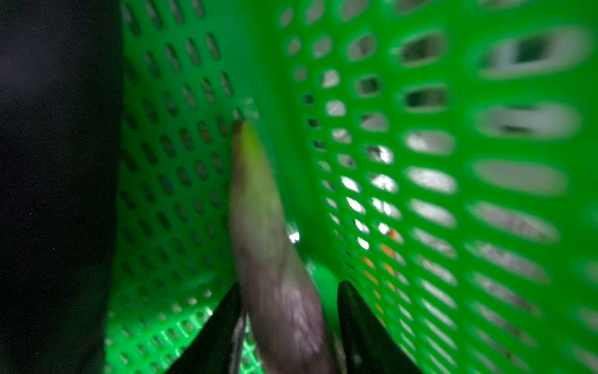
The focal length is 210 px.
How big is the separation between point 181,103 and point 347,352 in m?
0.10

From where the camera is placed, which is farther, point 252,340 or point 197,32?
point 252,340

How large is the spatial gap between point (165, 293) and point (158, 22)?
0.10 m

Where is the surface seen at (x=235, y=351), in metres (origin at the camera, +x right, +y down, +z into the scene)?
(-0.018, 0.053, 0.067)

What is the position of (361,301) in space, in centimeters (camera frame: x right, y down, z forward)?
(2.4, 4.2, 7.5)

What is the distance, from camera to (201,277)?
0.304 feet

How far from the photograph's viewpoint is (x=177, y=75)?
0.07 metres

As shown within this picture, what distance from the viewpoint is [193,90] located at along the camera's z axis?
0.242 ft

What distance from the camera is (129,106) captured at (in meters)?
0.07

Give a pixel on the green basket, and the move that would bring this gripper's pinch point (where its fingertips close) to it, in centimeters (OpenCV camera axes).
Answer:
[181, 97], offset (-3.8, -7.6, -2.1)

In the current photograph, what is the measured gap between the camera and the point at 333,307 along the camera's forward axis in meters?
0.10

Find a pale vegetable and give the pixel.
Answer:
[258,210]

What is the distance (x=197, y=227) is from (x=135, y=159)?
3.2cm

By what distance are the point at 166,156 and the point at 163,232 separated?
0.095ft

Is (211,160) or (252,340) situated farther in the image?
(252,340)

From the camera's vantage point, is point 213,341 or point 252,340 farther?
point 252,340

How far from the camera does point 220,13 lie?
6.9cm

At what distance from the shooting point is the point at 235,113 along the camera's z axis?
7.7 cm

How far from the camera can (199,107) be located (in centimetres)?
7.6
